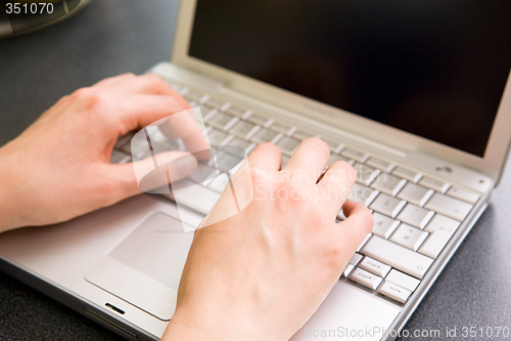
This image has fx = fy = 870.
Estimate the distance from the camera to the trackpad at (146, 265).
518 mm.
